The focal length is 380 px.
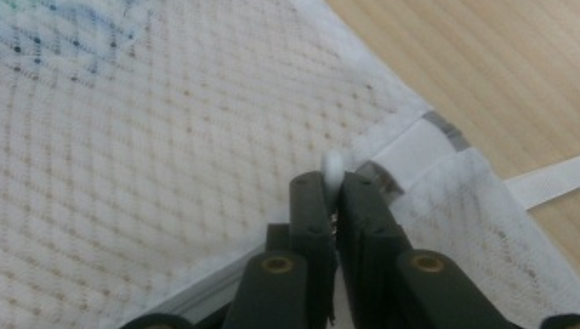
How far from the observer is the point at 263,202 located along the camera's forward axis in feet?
0.413

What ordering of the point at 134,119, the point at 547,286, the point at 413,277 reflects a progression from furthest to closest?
the point at 134,119 > the point at 547,286 > the point at 413,277

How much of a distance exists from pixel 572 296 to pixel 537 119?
62 mm

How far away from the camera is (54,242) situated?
0.405 ft

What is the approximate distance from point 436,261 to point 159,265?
0.284 ft

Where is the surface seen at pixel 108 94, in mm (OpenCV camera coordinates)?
(-66, -25, 139)

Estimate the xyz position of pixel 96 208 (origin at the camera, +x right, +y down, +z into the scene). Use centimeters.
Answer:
(-6.5, 1.5, 12.7)

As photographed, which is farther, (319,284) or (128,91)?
(128,91)

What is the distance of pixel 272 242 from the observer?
0.080 meters

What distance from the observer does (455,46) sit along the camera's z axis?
0.483ft

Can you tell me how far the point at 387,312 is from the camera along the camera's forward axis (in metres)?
0.073

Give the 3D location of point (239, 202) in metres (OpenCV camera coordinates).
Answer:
(-0.017, 0.013, 0.126)

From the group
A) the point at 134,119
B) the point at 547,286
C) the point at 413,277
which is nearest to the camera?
the point at 413,277

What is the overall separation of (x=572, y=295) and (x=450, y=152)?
0.183ft

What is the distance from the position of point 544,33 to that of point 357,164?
0.309ft

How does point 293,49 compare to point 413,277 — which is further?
point 293,49

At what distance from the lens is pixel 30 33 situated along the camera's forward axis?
0.456 feet

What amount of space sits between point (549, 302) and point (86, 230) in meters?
0.148

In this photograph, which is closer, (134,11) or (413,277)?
(413,277)

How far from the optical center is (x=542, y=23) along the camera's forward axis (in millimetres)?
150

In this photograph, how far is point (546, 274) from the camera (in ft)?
0.371

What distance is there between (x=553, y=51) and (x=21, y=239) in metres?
0.204

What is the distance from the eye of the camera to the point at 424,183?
123mm
